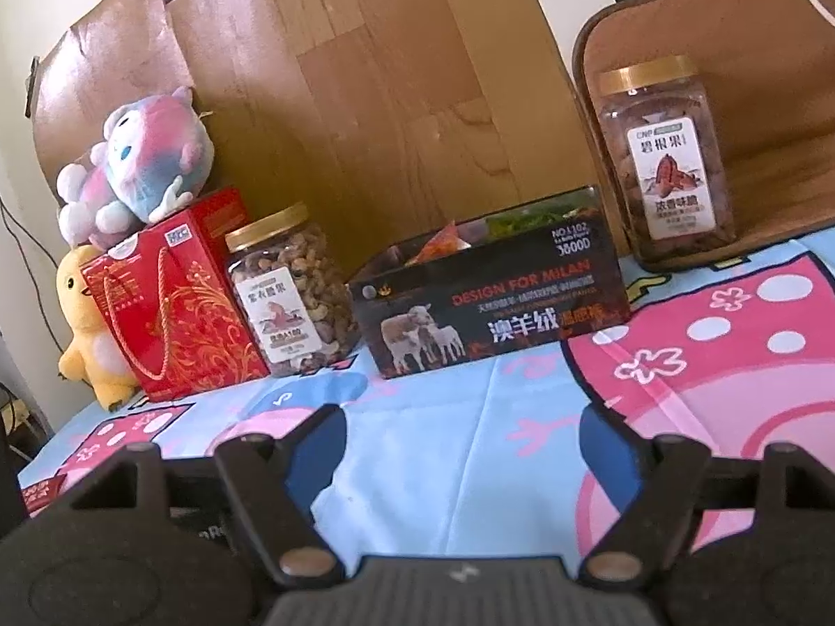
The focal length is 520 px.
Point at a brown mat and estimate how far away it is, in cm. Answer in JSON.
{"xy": [823, 122], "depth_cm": 43.0}
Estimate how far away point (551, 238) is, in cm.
34.1
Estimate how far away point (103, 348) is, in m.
0.55
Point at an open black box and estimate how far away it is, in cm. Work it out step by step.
Location: (492, 296)
Edge pixels: (358, 323), (615, 252)
Size in pixels = √((615 - 358)² + (323 - 252)²) = 267 px
Real size ≈ 19.7 cm
Distance = focal length × real size / size in pixels = 520 × 19.7 / 267 = 38.4 cm
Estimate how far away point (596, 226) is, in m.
0.34
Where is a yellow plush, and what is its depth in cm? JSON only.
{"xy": [88, 331], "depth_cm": 54.7}
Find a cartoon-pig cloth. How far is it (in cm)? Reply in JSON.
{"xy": [823, 331], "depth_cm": 24.2}
